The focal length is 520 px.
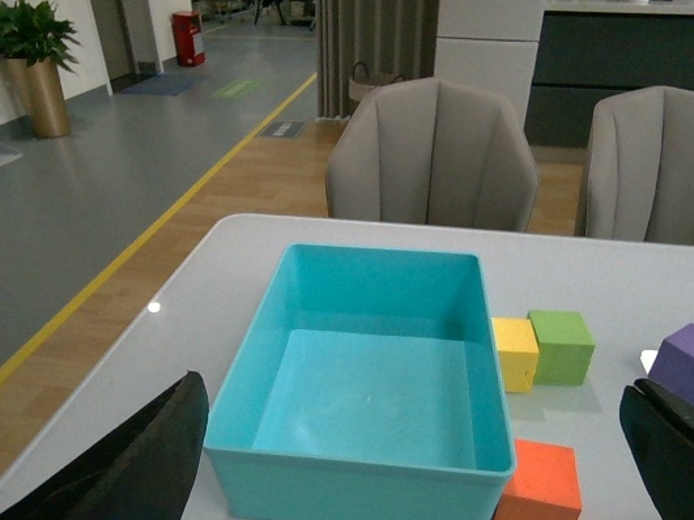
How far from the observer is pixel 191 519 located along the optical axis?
1.443 feet

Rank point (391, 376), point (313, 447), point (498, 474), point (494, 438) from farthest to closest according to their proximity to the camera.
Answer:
point (391, 376) > point (313, 447) > point (494, 438) > point (498, 474)

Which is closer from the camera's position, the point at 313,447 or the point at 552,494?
the point at 552,494

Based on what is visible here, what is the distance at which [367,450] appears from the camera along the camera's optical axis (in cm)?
50.0

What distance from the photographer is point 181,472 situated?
3.45 inches

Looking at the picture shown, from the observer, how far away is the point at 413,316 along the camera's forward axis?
2.222 feet

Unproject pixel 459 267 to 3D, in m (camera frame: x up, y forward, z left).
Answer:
(-0.009, 0.634, -0.137)

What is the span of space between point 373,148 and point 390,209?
0.409 feet

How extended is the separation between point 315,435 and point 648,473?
1.490ft

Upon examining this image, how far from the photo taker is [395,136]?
0.996 m

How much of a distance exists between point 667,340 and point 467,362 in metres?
0.214

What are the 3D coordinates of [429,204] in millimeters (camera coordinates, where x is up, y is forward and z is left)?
(109, 1037, -164)

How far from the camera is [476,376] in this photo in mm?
532

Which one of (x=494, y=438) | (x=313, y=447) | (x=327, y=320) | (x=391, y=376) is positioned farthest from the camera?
(x=327, y=320)

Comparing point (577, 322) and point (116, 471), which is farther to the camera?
point (577, 322)

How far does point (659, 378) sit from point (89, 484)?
0.630 m

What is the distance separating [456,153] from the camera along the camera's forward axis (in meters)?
0.991

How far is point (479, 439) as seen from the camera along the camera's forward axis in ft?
1.571

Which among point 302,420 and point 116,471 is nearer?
point 116,471

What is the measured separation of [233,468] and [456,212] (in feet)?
2.431

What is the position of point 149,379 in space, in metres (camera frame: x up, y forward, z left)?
(-0.136, 0.593, 0.224)

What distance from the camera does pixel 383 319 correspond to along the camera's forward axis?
0.679 meters

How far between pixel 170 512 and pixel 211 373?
541 millimetres
